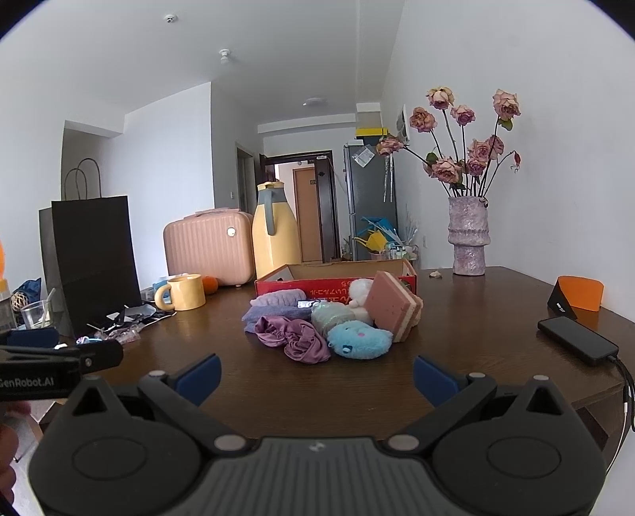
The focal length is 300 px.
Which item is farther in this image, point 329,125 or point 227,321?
point 329,125

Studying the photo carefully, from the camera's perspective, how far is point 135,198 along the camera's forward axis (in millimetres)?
2956

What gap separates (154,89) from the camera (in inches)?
94.62

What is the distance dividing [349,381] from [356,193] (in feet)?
10.452

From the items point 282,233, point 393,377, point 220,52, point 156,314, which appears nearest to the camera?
point 393,377

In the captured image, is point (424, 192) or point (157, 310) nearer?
point (157, 310)

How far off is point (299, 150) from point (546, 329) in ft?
16.419

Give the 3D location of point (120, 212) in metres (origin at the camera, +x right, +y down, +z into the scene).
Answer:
(-0.532, -0.200, 0.643)

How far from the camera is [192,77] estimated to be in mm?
2393

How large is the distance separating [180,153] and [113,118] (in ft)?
3.936

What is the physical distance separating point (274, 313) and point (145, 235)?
3327mm

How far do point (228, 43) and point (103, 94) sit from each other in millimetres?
1594

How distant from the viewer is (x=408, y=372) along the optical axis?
33.6 cm

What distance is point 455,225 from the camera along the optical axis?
0.806 meters

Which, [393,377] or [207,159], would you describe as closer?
[393,377]

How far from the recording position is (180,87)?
2.546 metres

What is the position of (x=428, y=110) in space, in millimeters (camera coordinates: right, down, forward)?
(691, -1106, 1526)

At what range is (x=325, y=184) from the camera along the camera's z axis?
4.857 metres

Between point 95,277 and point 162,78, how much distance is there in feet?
9.718

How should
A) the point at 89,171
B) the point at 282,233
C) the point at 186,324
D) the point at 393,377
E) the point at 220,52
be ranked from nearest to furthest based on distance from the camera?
the point at 393,377
the point at 186,324
the point at 282,233
the point at 220,52
the point at 89,171

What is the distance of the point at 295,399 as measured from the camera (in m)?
0.304

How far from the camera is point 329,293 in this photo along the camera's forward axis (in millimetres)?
576

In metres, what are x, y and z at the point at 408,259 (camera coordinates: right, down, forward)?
(0.718, -0.218, 2.277)
